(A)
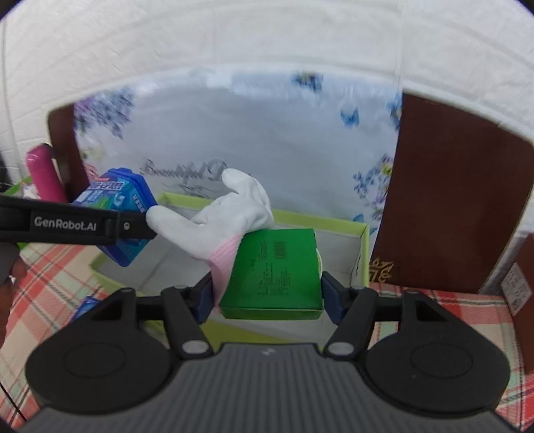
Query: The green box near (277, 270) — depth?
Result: 13.3 centimeters
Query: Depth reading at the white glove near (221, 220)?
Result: 13.8 centimeters
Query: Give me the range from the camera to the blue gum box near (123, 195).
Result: 16.2 centimeters
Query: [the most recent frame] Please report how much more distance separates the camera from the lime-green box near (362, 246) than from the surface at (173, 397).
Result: 21.8 centimeters
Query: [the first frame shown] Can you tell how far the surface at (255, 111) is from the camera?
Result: 24.1 centimeters
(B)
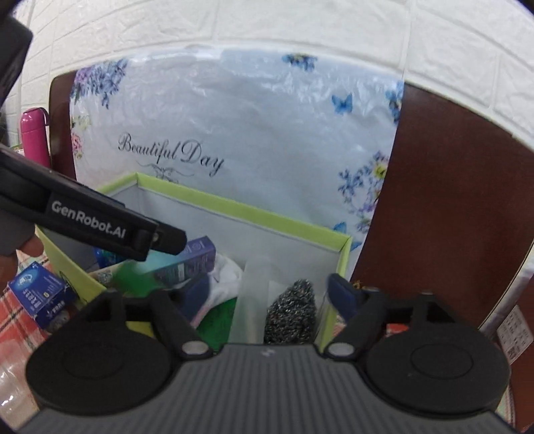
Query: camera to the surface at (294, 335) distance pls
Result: 18.6 centimeters
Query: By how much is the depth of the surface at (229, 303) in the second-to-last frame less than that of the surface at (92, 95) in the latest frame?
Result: 15.4 centimeters
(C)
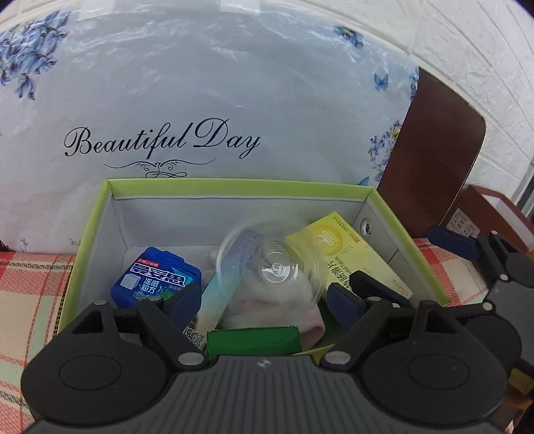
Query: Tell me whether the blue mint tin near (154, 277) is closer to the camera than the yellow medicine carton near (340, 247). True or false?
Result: true
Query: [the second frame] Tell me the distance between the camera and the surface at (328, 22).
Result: 17.8 centimeters
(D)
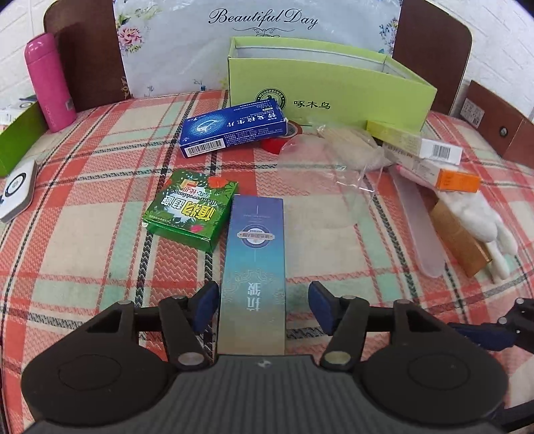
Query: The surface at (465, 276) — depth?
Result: 17.4 centimeters
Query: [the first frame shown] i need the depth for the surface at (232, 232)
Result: 13.4 centimeters
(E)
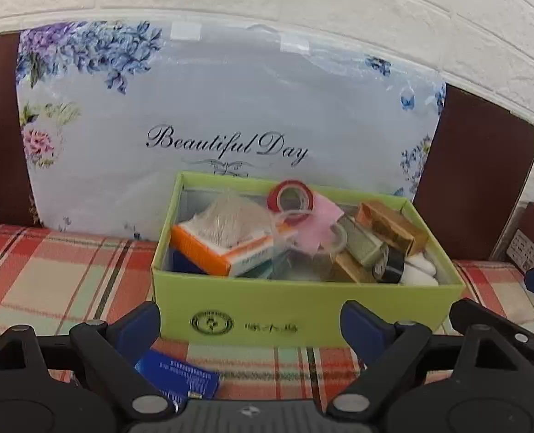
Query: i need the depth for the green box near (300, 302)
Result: 26.3 centimeters
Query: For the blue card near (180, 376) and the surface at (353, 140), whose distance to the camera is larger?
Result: the surface at (353, 140)
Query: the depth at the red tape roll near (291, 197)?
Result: 37.0 centimeters
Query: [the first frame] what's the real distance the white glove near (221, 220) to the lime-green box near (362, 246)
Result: 17.8 centimeters
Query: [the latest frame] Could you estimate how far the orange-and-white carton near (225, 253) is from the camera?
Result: 27.5 centimeters
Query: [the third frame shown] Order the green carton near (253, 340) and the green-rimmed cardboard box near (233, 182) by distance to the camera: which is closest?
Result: the green carton
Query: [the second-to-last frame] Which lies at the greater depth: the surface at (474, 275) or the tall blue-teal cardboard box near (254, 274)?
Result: the surface at (474, 275)
